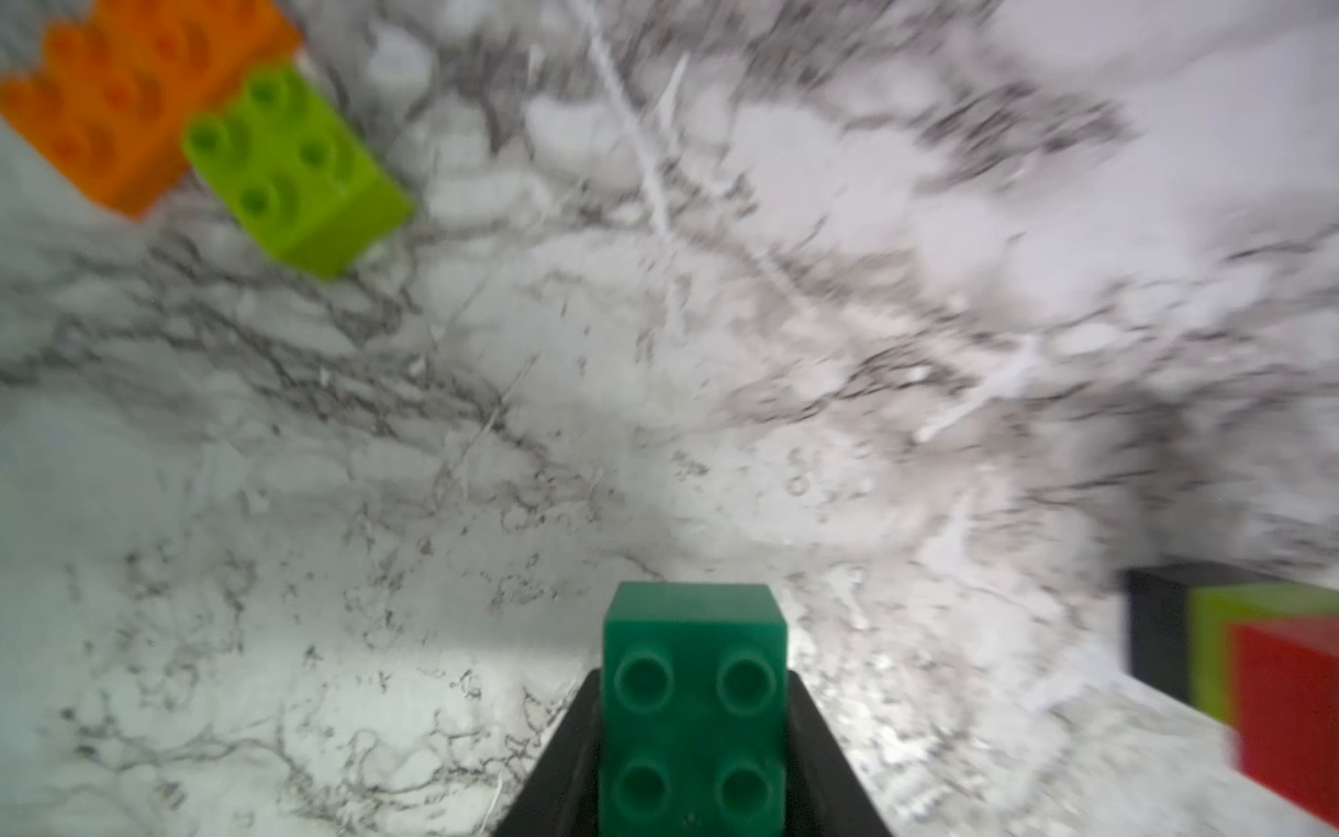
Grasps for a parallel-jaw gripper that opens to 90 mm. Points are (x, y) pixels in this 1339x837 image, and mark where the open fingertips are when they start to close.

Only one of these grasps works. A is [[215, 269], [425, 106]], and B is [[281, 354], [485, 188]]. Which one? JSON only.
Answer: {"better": "A", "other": "slips"}

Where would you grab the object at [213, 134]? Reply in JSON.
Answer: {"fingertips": [[232, 255], [406, 115]]}

